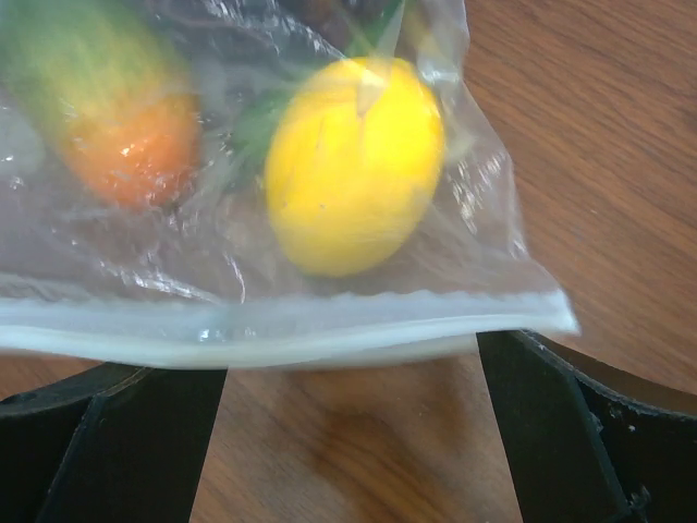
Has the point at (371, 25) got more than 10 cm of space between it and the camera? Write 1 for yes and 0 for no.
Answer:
1
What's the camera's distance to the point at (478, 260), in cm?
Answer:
18.7 cm
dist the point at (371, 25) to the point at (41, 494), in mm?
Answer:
213 mm
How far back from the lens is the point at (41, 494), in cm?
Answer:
6.3 cm
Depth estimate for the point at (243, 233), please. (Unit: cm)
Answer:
18.1 cm
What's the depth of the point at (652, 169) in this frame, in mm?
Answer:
196 mm
